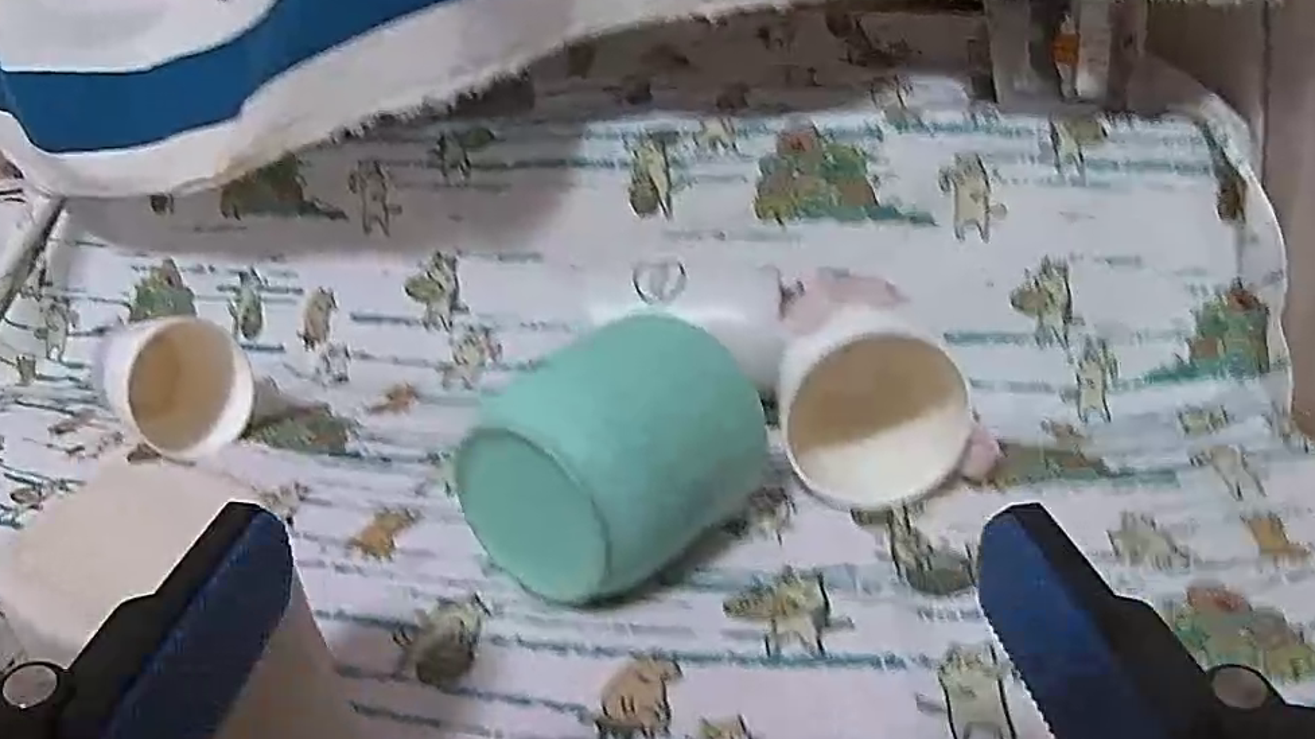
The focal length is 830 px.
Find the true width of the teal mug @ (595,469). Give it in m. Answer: 0.116 m
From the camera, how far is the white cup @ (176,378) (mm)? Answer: 410 mm
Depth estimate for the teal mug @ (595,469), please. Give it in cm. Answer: 25.2 cm
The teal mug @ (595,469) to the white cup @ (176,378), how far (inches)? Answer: 11.5 in
